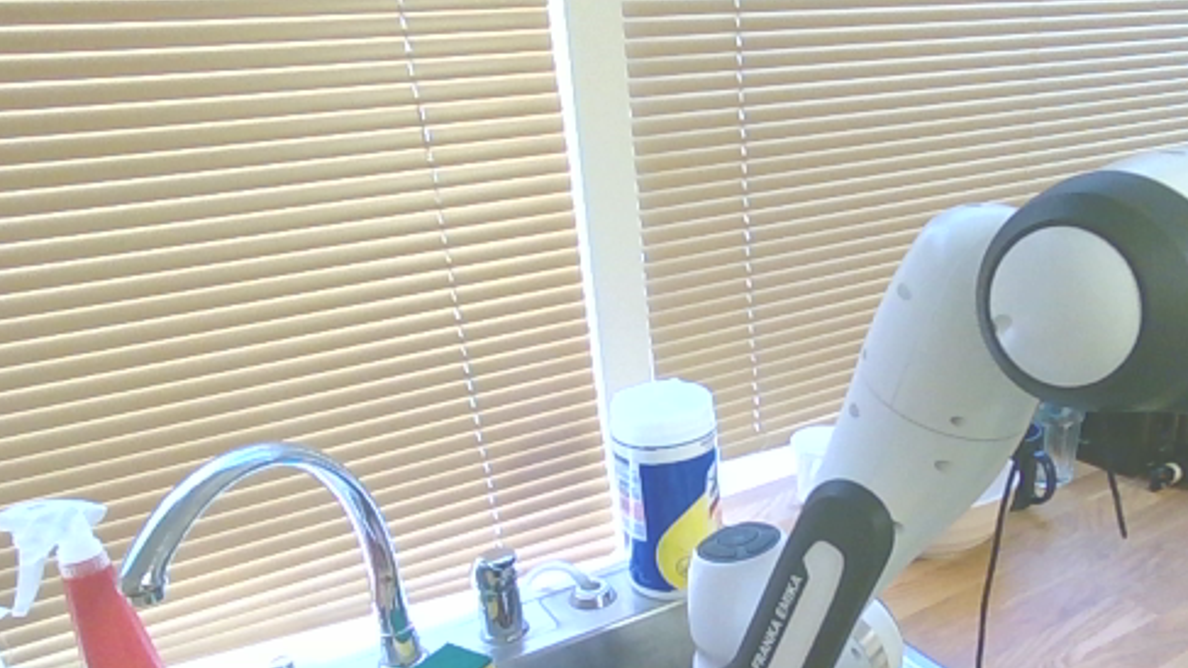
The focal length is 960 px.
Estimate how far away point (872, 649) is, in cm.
70.7
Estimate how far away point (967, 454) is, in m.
0.558
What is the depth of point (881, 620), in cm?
72.6
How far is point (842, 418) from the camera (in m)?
0.600
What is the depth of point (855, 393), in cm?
59.0
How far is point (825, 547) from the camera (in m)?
0.582
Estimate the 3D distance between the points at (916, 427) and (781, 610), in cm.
14.7
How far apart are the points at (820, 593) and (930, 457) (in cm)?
10.8
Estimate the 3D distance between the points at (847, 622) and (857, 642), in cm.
12.0
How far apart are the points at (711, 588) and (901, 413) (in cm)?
25.1
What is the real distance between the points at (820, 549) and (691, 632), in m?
0.228
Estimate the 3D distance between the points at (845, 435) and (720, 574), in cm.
19.4
